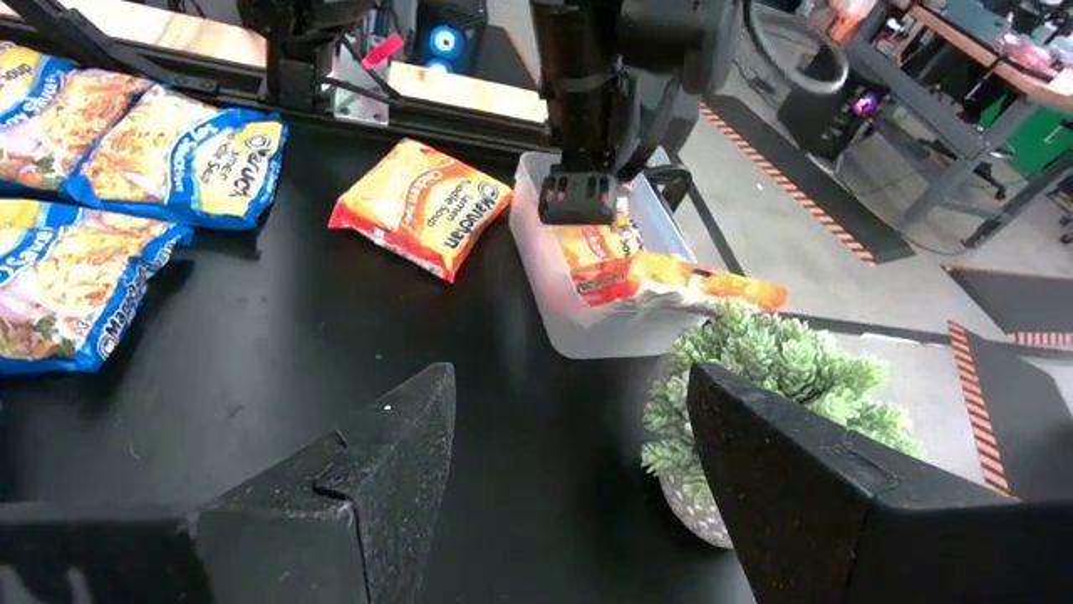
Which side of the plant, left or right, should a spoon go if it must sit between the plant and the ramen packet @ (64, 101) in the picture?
Left.
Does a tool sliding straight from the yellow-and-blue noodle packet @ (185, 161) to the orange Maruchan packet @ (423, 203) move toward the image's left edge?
No.
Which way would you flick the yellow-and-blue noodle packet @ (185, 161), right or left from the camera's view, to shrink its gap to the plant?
Right.
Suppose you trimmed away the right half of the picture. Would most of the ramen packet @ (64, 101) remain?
Yes.
